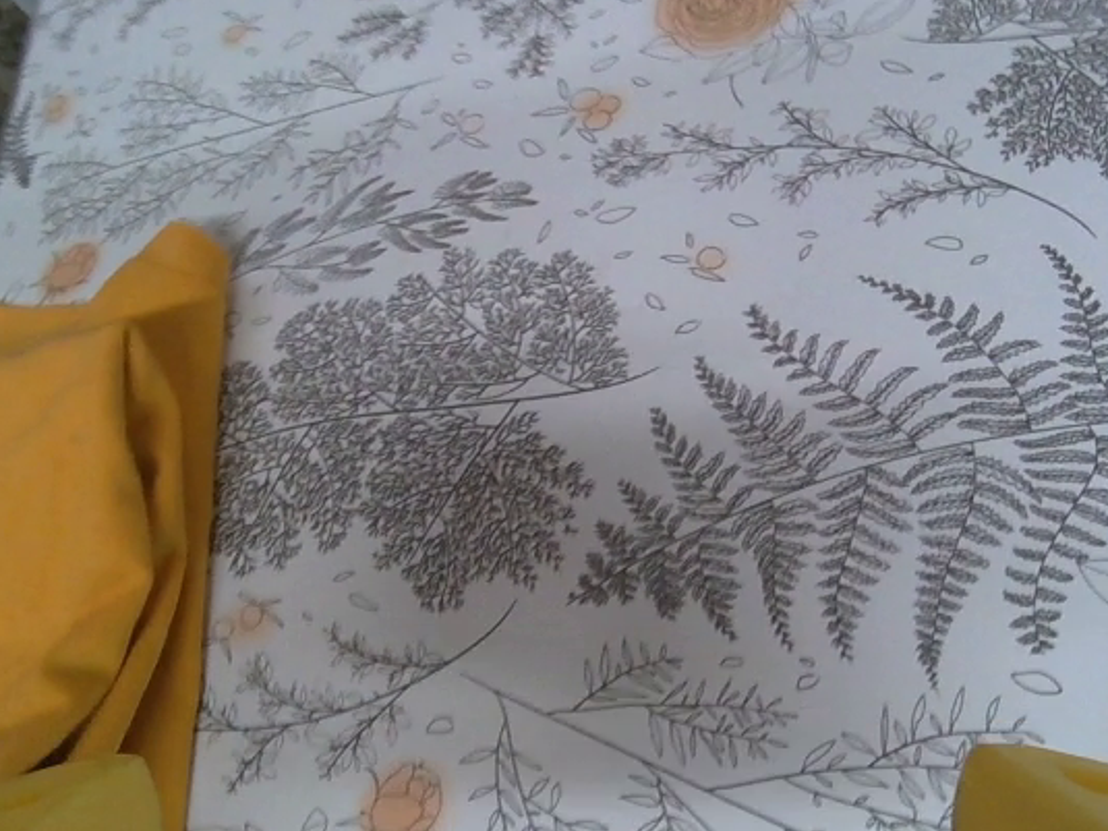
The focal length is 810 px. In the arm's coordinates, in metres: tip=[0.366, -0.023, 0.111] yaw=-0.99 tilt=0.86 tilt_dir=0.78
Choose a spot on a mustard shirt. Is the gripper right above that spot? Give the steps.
Mustard shirt: at (17, 535)
Going straight down, the gripper lands at: (652, 801)
Offset right in the picture ≈ -0.145 m
Offset up in the picture ≈ 0.063 m
Picture right, in the arm's axes = (cos(yaw), sin(yaw)) = (cos(-0.99), sin(-0.99)) = (0.549, -0.836)
Picture up, in the arm's axes = (-sin(yaw), cos(yaw)) = (0.836, 0.549)
Move = offset right * picture right + offset up * picture up = -0.145 * (0.549, -0.836) + 0.063 * (0.836, 0.549) = (-0.027, 0.156) m
New position = tip + move = (0.366, -0.023) + (-0.027, 0.156) = (0.339, 0.133) m
Length of the move = sqrt((-0.027)^2 + 0.156^2) = 0.158 m
Lined up (within 0.02 m)? 0.158 >= 0.02, so no
